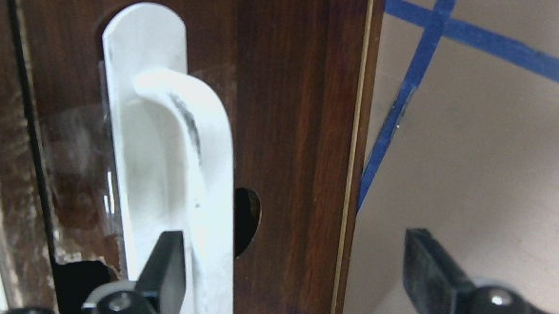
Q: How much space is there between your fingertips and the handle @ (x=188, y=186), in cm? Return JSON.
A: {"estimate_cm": 4.8}
